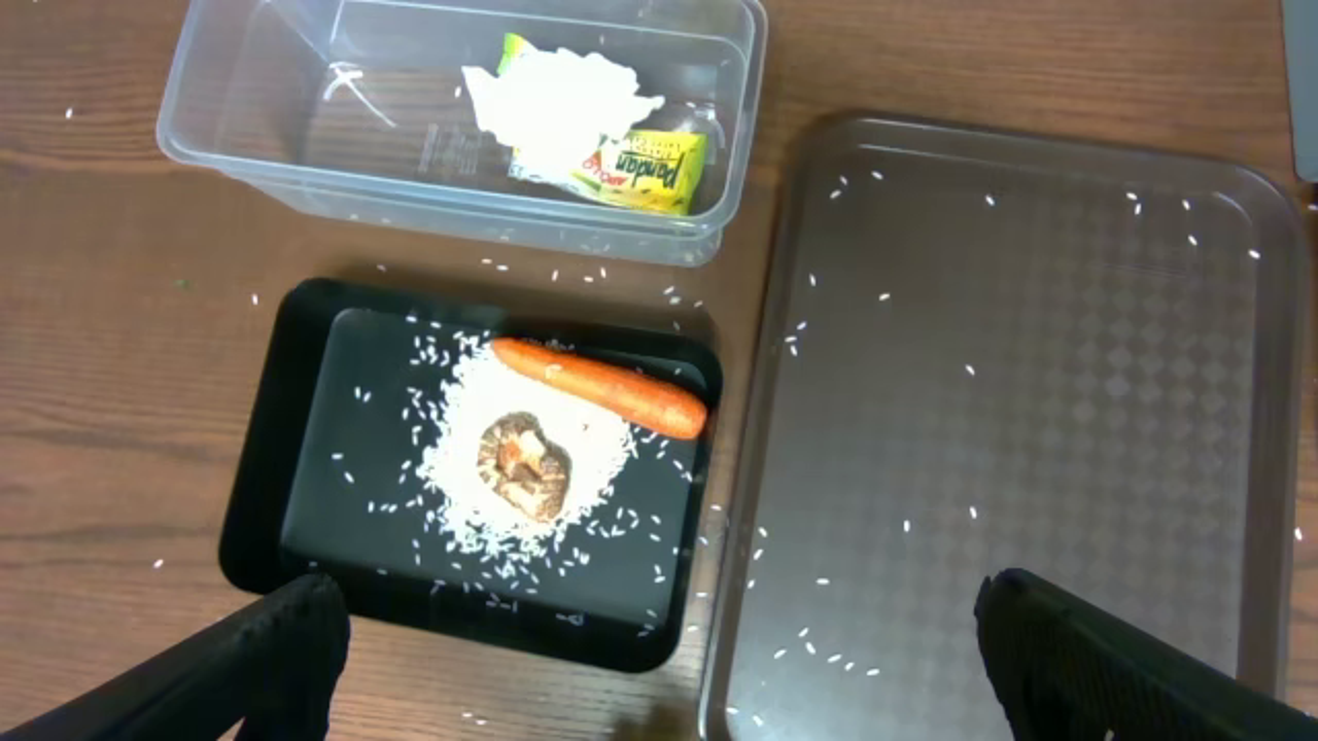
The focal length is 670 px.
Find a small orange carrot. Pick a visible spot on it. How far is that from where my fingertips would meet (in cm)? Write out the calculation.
Where the fingertips would meet: at (657, 608), depth ≈ 9.5 cm
Small orange carrot: at (647, 400), depth ≈ 38.7 cm
Ahead = object depth − fingertip depth = 38.7 − 9.5 = 29.2 cm
Right of the fingertips ≈ -0.9 cm
Down from the fingertips ≈ -1.7 cm
Distance = √(ahead² + right² + down²) = √(29.2² + (-0.9)² + (-1.7)²) = 29.3 cm
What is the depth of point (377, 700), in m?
0.401
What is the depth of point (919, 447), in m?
0.393
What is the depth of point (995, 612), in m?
0.093
